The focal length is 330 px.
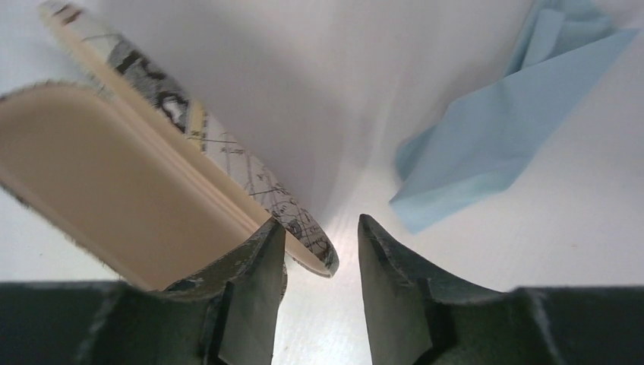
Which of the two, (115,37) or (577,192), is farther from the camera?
(577,192)

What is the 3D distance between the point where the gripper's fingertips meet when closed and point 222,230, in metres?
0.05

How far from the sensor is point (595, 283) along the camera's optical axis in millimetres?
189

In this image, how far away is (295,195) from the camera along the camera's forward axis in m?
0.18

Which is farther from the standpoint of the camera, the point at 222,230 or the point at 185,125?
the point at 222,230

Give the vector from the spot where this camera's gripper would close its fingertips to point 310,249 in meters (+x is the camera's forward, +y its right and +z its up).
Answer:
(-0.017, -0.004, -0.010)

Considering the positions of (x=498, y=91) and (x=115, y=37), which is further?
(x=498, y=91)

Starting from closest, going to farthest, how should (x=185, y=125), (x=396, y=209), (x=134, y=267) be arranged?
(x=185, y=125) → (x=134, y=267) → (x=396, y=209)

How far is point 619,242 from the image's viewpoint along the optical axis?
7.09 inches

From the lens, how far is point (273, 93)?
165 mm

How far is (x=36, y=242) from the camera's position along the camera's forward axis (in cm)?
20.3

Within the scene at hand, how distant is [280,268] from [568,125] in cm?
15.6

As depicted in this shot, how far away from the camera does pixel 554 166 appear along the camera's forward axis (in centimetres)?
16.8

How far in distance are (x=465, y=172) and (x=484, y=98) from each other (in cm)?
3.5

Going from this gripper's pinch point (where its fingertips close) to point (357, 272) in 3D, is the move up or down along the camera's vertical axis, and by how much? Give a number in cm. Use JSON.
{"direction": "down", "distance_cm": 3.7}

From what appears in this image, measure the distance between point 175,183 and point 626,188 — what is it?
0.756 ft

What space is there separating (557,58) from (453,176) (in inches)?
2.65

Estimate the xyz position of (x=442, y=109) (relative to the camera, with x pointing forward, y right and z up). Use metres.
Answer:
(0.163, 0.059, 0.036)

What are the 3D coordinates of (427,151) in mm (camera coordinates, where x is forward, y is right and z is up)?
(158, 50, 15)

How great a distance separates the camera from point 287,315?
210mm

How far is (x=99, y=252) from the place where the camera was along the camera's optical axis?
5.52 inches

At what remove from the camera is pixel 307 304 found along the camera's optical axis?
8.14 inches

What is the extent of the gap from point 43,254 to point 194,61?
162 mm

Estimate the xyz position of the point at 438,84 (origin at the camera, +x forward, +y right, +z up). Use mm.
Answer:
(159, 55, 48)

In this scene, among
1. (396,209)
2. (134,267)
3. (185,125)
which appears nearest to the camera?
(185,125)

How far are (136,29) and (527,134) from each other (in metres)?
0.19

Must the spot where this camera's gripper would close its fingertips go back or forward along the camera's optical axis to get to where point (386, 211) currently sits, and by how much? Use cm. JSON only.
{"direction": "forward", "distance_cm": 3.3}
